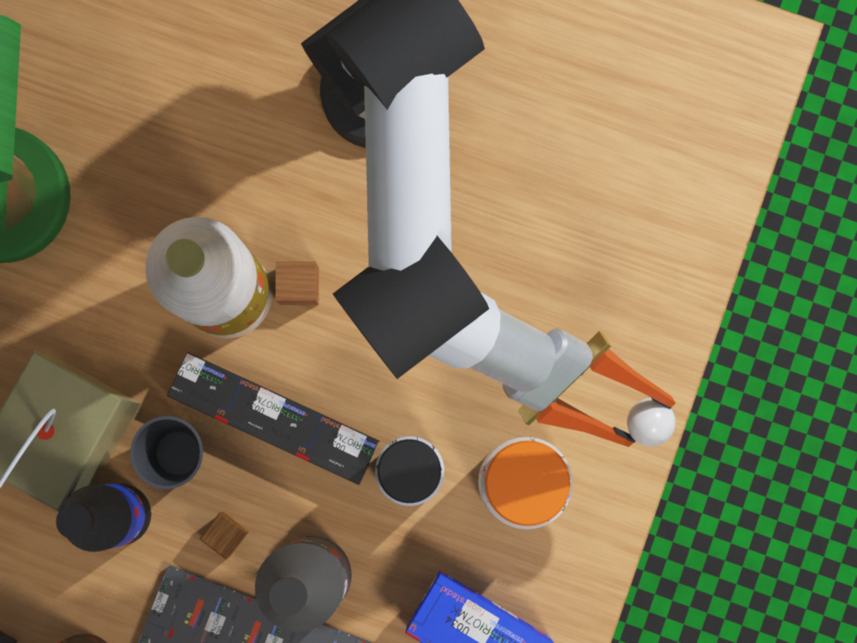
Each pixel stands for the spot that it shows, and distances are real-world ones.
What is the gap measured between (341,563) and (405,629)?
0.144 m

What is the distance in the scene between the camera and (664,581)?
248.9 cm

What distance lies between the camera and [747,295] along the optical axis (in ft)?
8.272

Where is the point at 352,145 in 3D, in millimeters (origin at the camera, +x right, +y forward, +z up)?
(-75, 1788, 175)

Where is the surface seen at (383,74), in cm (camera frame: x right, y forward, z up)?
(-3.3, 132.4, 18.1)

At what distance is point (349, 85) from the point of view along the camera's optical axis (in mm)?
1558

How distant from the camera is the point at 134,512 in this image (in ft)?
5.454

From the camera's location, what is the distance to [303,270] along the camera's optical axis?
5.676 feet

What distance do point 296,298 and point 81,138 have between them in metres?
0.277

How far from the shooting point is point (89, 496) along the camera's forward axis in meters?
1.595

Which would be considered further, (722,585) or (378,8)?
(722,585)

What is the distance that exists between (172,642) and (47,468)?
22.1cm

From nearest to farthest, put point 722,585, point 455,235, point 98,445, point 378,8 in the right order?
1. point 378,8
2. point 98,445
3. point 455,235
4. point 722,585

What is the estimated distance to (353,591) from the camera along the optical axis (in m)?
1.753

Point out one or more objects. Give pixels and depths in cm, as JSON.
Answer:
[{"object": "block", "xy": [223, 535], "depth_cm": 172.6}]

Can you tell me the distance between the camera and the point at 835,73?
2.546 meters

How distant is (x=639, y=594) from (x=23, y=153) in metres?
1.140

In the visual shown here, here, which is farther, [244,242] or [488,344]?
[244,242]
